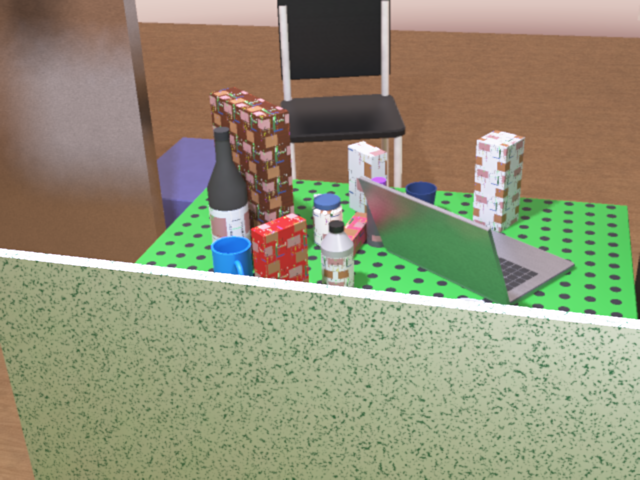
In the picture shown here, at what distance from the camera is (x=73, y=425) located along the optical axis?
140.8 centimetres

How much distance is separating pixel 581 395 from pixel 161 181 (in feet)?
7.519

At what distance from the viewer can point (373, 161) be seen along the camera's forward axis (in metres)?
1.839

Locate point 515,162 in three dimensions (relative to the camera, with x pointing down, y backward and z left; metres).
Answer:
(-0.163, -1.783, -0.411)

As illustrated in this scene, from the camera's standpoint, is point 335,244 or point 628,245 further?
point 628,245

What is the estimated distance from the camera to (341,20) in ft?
10.391

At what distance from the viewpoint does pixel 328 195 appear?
5.849 ft

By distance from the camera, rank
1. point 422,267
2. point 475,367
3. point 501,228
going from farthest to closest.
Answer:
point 501,228
point 422,267
point 475,367

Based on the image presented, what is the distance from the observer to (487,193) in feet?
5.941

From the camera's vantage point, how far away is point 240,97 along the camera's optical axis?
5.517 ft

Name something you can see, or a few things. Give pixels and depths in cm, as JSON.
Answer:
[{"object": "jar", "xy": [324, 214], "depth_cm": 175.1}, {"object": "bottle", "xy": [337, 257], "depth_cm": 157.6}]

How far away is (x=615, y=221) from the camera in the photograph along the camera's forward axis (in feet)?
6.079

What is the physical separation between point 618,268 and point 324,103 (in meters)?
1.767

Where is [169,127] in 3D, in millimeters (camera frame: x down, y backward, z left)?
(-586, -4422, 784)

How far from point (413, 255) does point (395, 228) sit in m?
0.069

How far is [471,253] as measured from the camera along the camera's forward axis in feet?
4.979

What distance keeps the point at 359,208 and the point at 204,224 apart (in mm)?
352

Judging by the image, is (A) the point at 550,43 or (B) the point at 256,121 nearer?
(B) the point at 256,121
